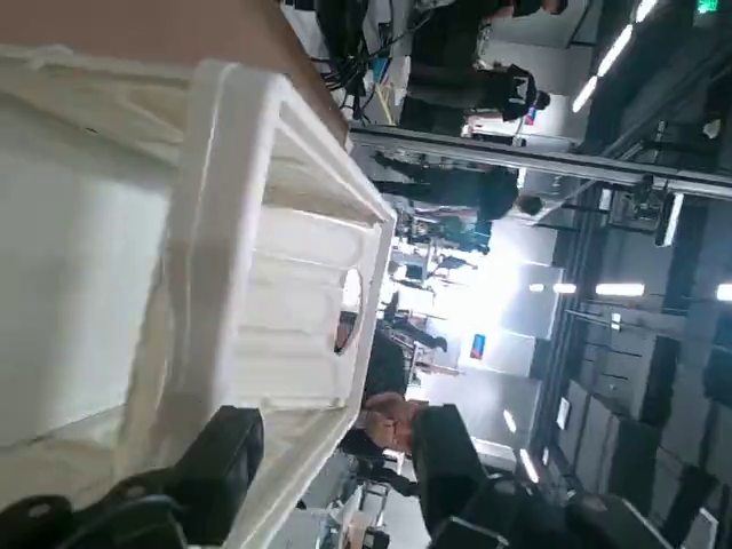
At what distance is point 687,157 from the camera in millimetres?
4318

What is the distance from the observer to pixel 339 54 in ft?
2.75

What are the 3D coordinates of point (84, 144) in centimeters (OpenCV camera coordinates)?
(-21.2, -10.0, 32.6)

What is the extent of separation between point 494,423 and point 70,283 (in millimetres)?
6954

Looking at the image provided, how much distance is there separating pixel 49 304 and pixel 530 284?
6826 millimetres

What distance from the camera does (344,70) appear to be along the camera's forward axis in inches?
34.63

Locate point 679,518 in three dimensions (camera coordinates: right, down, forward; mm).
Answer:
(2653, 2048, 3754)

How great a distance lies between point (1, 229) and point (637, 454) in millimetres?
5762

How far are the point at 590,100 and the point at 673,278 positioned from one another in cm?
331.4

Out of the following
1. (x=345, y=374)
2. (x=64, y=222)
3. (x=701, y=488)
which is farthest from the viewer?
(x=701, y=488)

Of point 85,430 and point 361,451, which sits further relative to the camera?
point 361,451

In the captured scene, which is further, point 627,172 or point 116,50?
point 627,172

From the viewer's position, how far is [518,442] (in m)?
6.57

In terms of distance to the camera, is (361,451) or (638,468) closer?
(361,451)

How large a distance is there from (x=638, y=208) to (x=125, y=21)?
0.94 m

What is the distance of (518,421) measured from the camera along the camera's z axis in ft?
21.58

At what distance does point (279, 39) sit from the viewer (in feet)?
2.14

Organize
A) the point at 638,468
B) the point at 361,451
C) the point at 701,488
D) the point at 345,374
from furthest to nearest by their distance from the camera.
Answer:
the point at 638,468, the point at 701,488, the point at 361,451, the point at 345,374

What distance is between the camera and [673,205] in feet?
2.85

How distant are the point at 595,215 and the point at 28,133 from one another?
7.04m

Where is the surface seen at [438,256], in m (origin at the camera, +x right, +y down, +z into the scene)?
(1.051, -0.343, 6.748)

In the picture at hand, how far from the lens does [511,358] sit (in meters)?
6.62

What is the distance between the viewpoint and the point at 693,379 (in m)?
3.71
